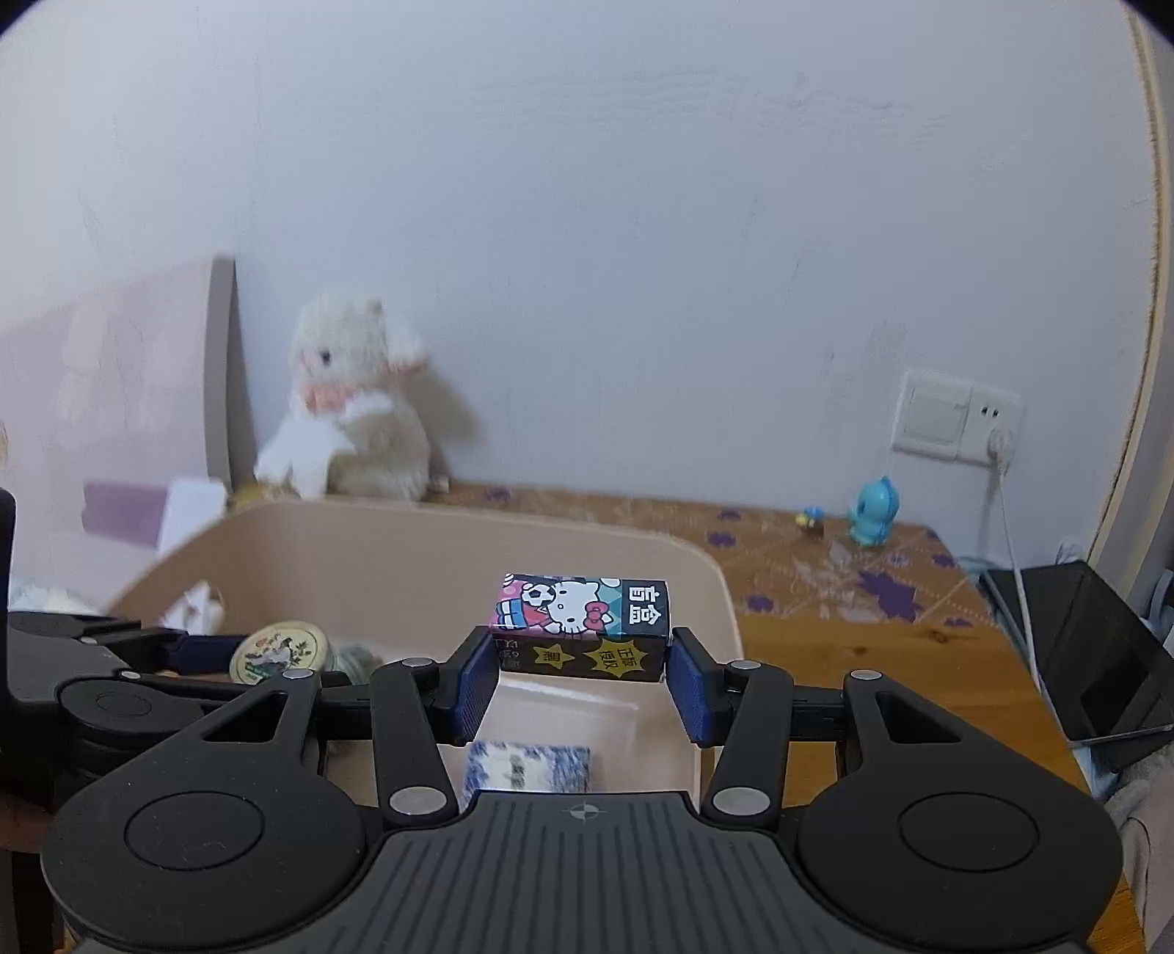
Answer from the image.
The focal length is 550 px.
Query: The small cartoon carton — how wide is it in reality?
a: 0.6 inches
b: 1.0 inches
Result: b: 1.0 inches
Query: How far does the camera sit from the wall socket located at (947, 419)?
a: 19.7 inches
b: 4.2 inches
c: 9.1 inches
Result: a: 19.7 inches
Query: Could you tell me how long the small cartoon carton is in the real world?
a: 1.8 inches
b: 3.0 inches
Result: a: 1.8 inches
